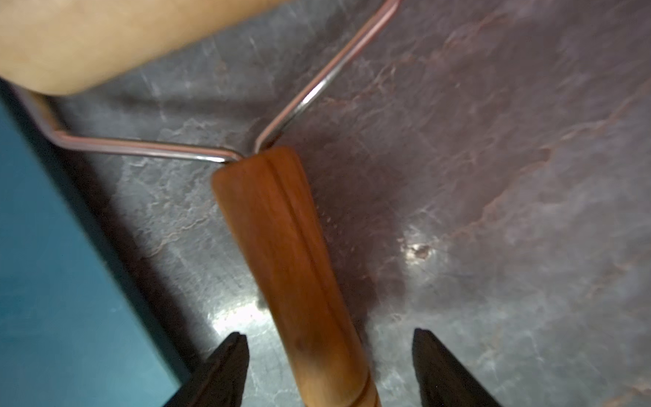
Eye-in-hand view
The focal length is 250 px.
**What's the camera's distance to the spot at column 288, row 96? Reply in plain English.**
It's roughly 3.5 inches from the lens.

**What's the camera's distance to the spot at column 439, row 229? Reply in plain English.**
It's roughly 3.9 inches from the lens.

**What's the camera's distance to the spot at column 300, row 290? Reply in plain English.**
It's roughly 2.9 inches from the lens.

